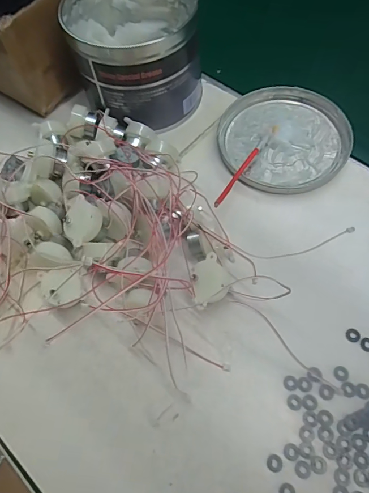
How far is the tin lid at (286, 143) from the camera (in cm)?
37.6
